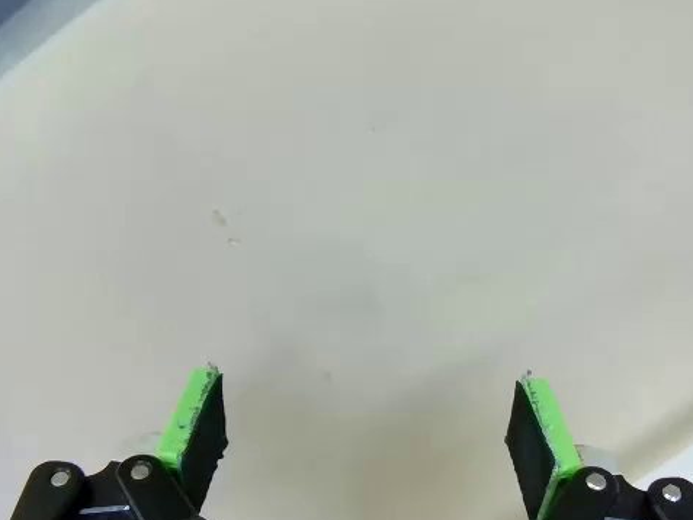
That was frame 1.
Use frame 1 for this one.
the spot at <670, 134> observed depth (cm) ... 22.6
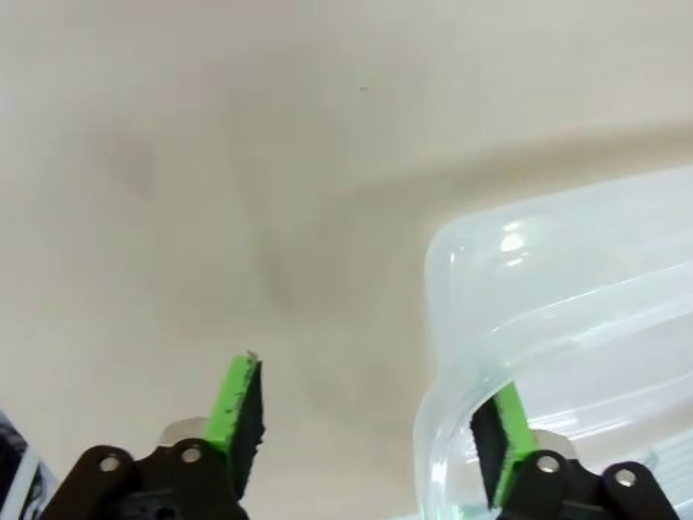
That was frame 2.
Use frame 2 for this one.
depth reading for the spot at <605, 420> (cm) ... 28.2
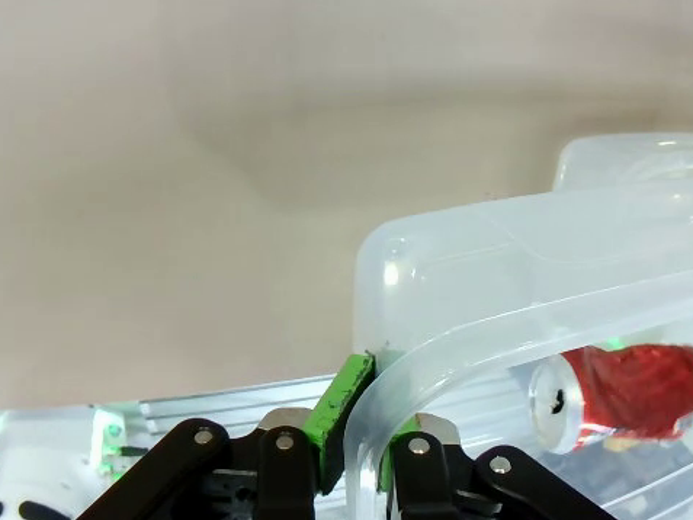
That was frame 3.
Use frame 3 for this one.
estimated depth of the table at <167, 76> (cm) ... 29.2
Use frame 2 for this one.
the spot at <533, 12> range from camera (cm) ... 16.6
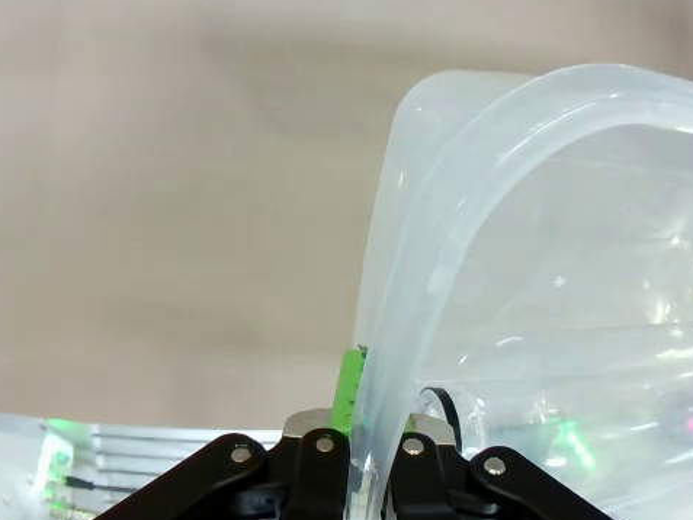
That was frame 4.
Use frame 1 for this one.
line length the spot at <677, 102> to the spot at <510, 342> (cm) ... 15.3
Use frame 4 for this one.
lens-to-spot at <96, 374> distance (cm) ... 36.4
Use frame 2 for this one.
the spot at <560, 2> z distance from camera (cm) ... 16.4
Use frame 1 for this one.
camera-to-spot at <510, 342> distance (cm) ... 22.9
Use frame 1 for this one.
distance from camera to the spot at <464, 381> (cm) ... 23.0
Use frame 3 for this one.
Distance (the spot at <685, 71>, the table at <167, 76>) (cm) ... 39.8
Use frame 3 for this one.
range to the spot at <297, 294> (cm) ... 39.1
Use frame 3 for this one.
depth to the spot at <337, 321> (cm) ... 41.2
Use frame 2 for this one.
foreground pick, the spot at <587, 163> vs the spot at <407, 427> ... spot at <587, 163>
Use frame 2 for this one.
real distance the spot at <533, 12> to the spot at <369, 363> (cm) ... 16.7
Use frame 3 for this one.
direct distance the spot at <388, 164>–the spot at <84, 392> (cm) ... 31.2
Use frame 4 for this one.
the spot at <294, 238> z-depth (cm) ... 35.5
